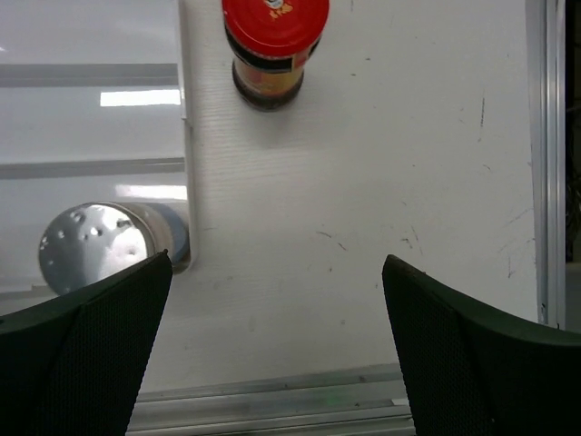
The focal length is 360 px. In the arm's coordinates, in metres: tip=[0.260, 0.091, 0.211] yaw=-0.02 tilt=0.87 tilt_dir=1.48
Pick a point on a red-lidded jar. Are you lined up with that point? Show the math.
Red-lidded jar: pixel (275, 45)
Spot straight below the gripper: (266, 235)
Gap right in the picture: about 0.002 m
Gap up in the picture: about 0.122 m
Picture right, in the arm's axes = (cos(yaw), sin(yaw)) = (cos(-0.02), sin(-0.02)) = (1.000, -0.020)
Picture up, in the arm's axes = (-sin(yaw), cos(yaw)) = (0.020, 1.000)
Move = gap right * picture right + gap up * picture up = 0.002 * (1.000, -0.020) + 0.122 * (0.020, 1.000) = (0.004, 0.122) m
Goal = tip + move = (0.260, 0.091) + (0.004, 0.122) = (0.264, 0.213) m
Distance to move = sqrt(0.004^2 + 0.122^2) = 0.122 m
Lined up (within 0.02 m)? 0.122 >= 0.02, so no
